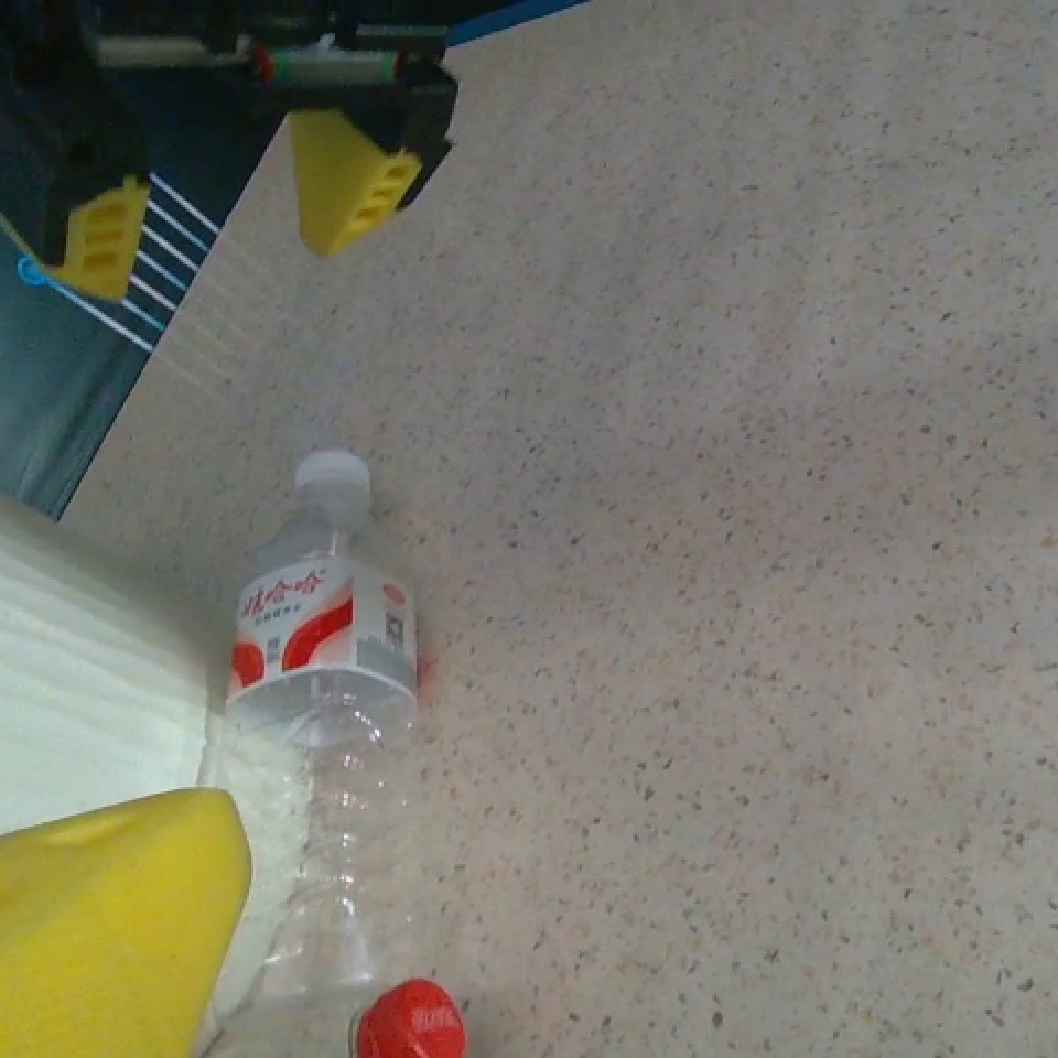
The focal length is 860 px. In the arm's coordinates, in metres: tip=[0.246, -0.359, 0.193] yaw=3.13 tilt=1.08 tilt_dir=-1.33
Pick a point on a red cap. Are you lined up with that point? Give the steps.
Red cap: at (415, 1019)
Spot straight below the gripper: (943, 971)
Offset right in the image: about -0.145 m
Offset up in the image: about -0.012 m
Image right, in the arm's axes = (cos(yaw), sin(yaw)) = (cos(3.13), sin(3.13)) = (-1.000, 0.012)
Image up, in the arm's axes = (-sin(yaw), cos(yaw)) = (-0.012, -1.000)
Move = offset right * image right + offset up * image up = -0.145 * (-1.000, 0.012) + (-0.012) * (-0.012, -1.000) = (0.145, 0.010) m
Target = tip + move = (0.246, -0.359) + (0.145, 0.010) = (0.391, -0.349) m
Distance to move = sqrt(0.145^2 + 0.010^2) = 0.145 m
Lined up (within 0.02 m)? 0.145 >= 0.02, so no
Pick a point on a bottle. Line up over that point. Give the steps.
Bottle: at (322, 693)
Spot straight below the gripper: (943, 971)
Offset right in the image: about -0.189 m
Offset up in the image: about 0.089 m
Image right, in the arm's axes = (cos(yaw), sin(yaw)) = (cos(3.13), sin(3.13)) = (-1.000, 0.012)
Image up, in the arm's axes = (-sin(yaw), cos(yaw)) = (-0.012, -1.000)
Move = offset right * image right + offset up * image up = -0.189 * (-1.000, 0.012) + 0.089 * (-0.012, -1.000) = (0.188, -0.091) m
Target = tip + move = (0.246, -0.359) + (0.188, -0.091) = (0.434, -0.450) m
Distance to move = sqrt(0.188^2 + (-0.091)^2) = 0.209 m
Lined up already (within 0.02 m)? 0.209 >= 0.02, so no
